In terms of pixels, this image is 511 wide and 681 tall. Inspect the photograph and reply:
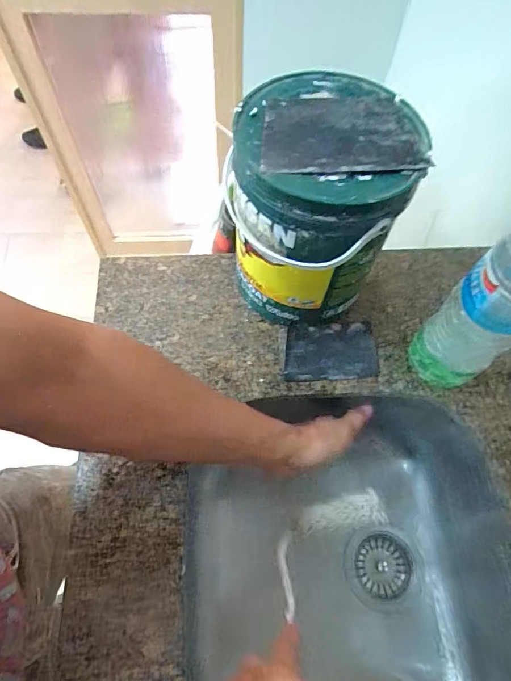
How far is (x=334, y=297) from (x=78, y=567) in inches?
14.57

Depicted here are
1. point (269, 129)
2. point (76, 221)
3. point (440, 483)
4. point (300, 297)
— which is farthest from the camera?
point (76, 221)

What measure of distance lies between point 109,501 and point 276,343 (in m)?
0.25

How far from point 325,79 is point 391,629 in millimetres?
656

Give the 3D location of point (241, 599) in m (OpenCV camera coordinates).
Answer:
(-0.018, 0.344, 0.558)

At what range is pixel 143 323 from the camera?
51.1cm

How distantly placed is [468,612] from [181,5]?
1110 mm

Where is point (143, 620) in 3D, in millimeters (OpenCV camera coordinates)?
(-101, 253, 379)

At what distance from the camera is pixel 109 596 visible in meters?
0.39

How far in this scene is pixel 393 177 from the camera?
0.34 metres

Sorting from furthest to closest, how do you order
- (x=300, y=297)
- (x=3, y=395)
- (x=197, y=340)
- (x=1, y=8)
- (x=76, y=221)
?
(x=76, y=221) → (x=1, y=8) → (x=197, y=340) → (x=300, y=297) → (x=3, y=395)

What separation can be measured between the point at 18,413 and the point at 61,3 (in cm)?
86.3

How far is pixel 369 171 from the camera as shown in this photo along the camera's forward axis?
13.73 inches

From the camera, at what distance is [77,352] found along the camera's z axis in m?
0.32

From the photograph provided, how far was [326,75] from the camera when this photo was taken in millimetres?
398

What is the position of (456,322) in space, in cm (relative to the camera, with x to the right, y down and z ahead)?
(19.3, -1.7, 40.2)

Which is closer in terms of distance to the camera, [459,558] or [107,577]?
[107,577]

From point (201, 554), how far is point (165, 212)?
5.011 ft

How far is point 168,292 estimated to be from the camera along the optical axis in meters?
0.53

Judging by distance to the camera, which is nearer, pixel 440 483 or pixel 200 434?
pixel 200 434

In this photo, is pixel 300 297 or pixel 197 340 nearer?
pixel 300 297

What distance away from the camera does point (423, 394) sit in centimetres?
48.4

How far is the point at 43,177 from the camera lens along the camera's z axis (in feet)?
5.60
